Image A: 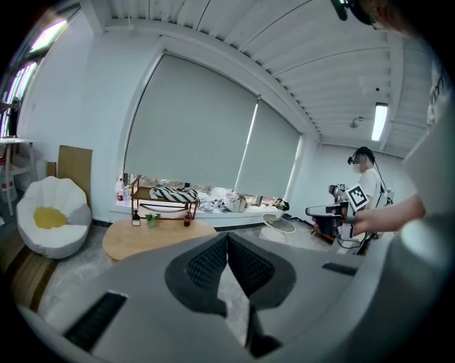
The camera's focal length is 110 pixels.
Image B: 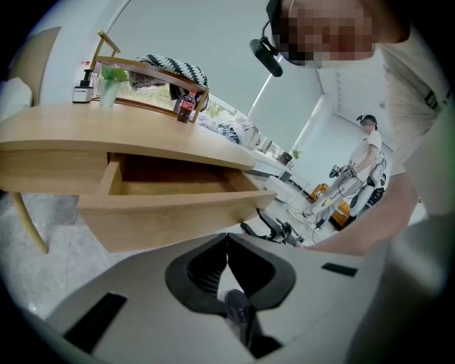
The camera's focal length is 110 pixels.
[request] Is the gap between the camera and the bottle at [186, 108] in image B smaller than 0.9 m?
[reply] yes
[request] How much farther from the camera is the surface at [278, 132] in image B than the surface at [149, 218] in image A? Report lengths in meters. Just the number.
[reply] 1.00
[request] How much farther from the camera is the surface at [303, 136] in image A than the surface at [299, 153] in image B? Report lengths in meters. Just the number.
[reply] 1.11
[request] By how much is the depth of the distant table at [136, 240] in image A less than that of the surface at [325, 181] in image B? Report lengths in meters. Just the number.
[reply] 1.90
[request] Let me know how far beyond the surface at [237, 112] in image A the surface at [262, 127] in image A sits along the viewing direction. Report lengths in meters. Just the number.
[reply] 0.30
